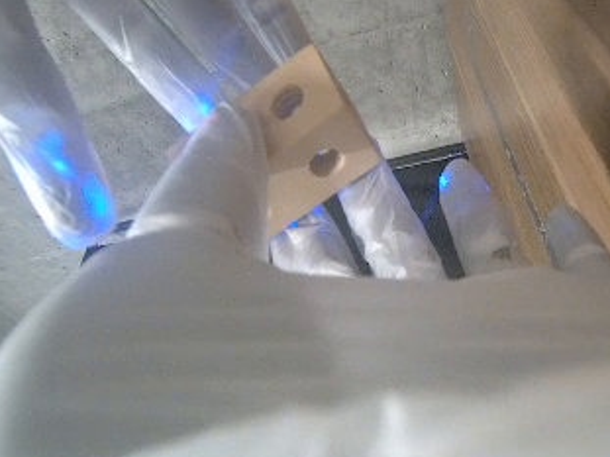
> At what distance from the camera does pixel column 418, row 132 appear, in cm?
89.3 centimetres
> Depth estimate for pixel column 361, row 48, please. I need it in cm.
78.1 centimetres
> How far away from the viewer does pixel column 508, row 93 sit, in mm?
368 millimetres
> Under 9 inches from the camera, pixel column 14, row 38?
yes
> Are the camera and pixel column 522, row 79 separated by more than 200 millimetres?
yes
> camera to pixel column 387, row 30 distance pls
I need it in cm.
75.7 centimetres
